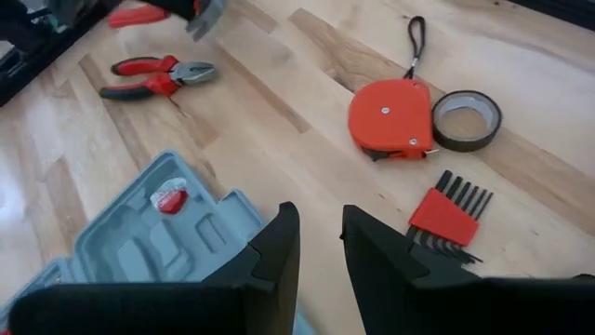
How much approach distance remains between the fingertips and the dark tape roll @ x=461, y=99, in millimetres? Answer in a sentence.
The along-axis distance from the fingertips to the dark tape roll @ x=461, y=99 works out to 122 millimetres.
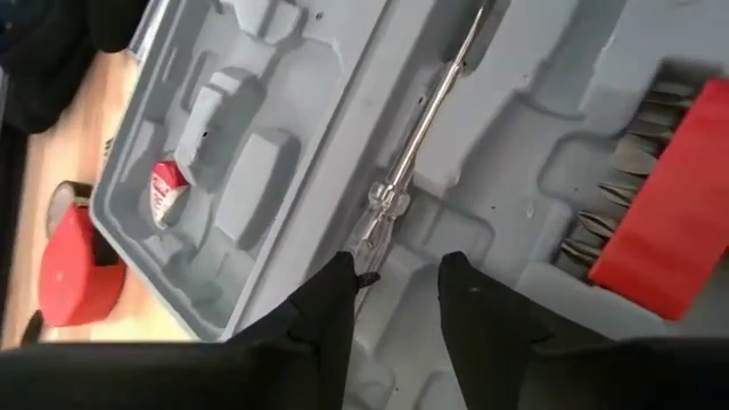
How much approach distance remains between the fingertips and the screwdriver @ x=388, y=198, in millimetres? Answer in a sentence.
The along-axis distance from the fingertips to the screwdriver @ x=388, y=198 works out to 13 millimetres.
